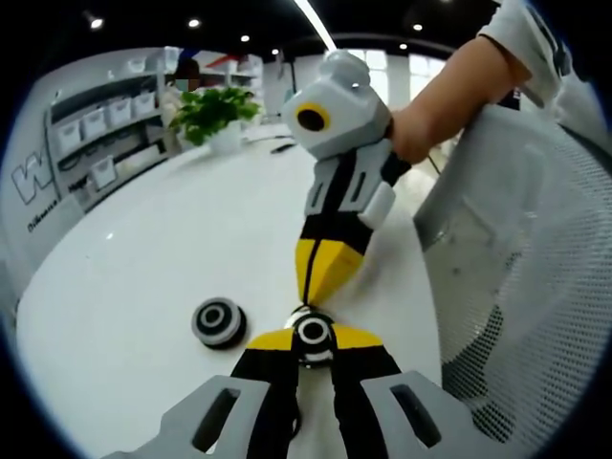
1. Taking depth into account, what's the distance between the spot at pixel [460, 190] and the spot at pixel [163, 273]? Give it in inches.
Around 14.8 in
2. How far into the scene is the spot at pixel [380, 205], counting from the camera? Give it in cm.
Around 13.0 cm
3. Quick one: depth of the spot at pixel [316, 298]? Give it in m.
Around 0.135 m
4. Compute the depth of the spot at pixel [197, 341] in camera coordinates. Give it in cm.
Around 13.4 cm
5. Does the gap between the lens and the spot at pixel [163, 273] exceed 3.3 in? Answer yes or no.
Yes
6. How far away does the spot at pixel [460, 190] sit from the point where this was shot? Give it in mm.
Around 194 mm
